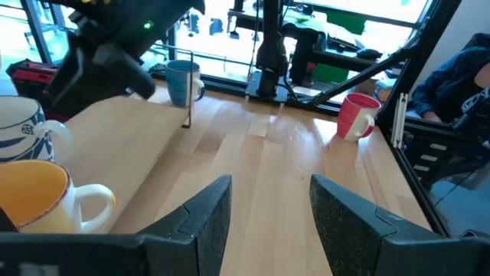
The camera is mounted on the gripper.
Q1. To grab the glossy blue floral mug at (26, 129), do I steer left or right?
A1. Left.

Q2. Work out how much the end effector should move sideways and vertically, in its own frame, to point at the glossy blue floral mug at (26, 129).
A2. 267 millimetres to the left and 30 millimetres down.

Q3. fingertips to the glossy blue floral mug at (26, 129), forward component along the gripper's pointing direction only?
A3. About 174 millimetres.

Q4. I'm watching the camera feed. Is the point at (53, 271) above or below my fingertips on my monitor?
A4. Below.

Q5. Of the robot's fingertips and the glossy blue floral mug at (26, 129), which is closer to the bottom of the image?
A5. The robot's fingertips.

